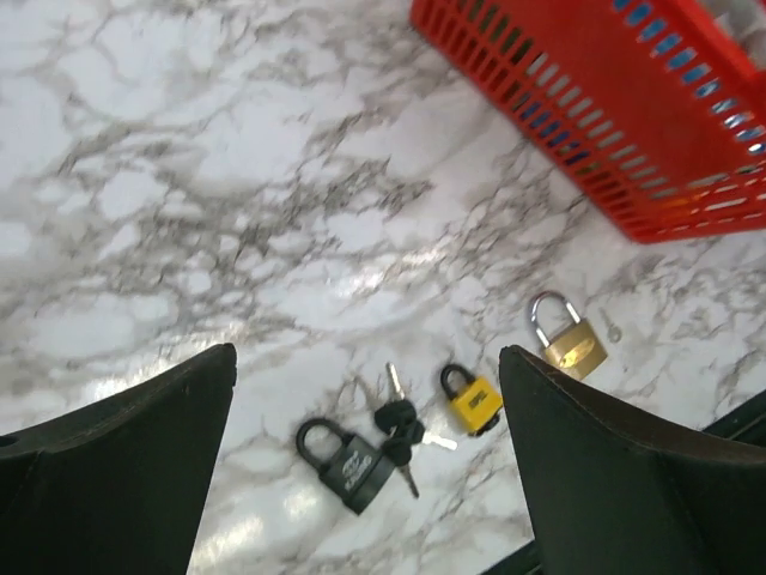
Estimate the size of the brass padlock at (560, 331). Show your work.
Physical span ≈ 10.0 cm
Edge pixels: (535, 297), (591, 372)
Apparent span = √((591 − 535)² + (372 − 297)²) = 94 px
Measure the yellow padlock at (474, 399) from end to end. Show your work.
Physical span ≈ 7.3 cm
Edge pixels: (450, 364), (493, 426)
Apparent span = √((493 − 450)² + (426 − 364)²) = 75 px
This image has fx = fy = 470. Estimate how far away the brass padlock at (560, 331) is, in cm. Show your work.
Distance from the camera = focal length × physical span ÷ apparent span = 470 × 10.0 ÷ 94 = 50.0 cm
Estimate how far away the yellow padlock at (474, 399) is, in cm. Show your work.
Distance from the camera = focal length × physical span ÷ apparent span = 470 × 7.3 ÷ 75 = 45.7 cm
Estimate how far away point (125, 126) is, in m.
0.42
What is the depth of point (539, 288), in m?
0.52
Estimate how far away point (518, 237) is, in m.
0.52
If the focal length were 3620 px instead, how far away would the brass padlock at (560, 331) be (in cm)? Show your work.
Distance from the camera = focal length × physical span ÷ apparent span = 3620 × 10.0 ÷ 94 = 385.1 cm
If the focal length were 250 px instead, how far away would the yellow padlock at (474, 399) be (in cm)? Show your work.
Distance from the camera = focal length × physical span ÷ apparent span = 250 × 7.3 ÷ 75 = 24.3 cm
